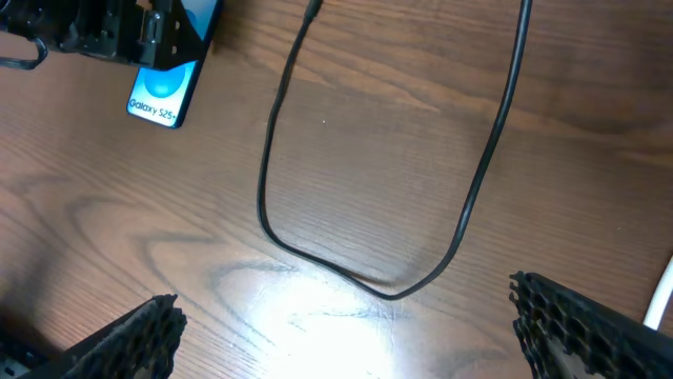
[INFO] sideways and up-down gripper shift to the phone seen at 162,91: Left by 185 millimeters and up by 14 millimeters.
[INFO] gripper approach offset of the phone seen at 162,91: 300 millimeters.
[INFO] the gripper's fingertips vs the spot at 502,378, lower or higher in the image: Higher.
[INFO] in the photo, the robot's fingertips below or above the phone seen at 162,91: Below.
